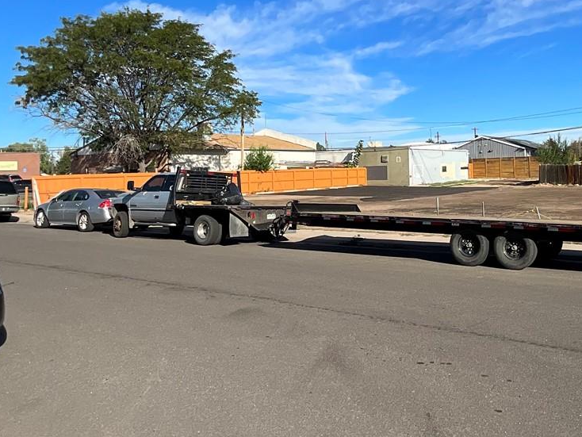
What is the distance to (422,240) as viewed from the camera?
49.7 feet

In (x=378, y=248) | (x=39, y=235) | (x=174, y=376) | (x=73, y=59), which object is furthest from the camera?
(x=73, y=59)

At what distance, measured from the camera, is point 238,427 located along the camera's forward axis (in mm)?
4435

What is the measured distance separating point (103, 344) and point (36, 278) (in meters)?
5.16

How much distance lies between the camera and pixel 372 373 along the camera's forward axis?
5.25 metres

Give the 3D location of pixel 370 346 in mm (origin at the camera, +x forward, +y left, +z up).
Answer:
(6017, -818, -1237)

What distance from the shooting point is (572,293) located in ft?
25.9

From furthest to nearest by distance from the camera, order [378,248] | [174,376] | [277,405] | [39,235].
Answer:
[39,235]
[378,248]
[174,376]
[277,405]

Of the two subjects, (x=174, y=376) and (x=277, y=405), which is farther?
(x=174, y=376)

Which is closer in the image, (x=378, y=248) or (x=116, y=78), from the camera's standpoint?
(x=378, y=248)

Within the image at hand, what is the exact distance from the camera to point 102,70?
46.9 meters

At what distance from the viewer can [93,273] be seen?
11770 mm

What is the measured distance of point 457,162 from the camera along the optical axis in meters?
56.8

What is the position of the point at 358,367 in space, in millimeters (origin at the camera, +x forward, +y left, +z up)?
(5418, -625, -1289)

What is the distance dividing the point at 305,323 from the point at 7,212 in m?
26.5

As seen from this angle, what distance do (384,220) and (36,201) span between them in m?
23.6

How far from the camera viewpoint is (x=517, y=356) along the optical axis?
5.34m

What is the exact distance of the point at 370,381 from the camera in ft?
16.6

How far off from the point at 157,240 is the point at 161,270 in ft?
19.2

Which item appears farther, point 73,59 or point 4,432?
point 73,59

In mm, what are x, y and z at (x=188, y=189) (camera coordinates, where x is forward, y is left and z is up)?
(16196, 2428, 804)

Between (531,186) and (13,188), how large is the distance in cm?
3283

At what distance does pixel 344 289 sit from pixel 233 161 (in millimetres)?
62180
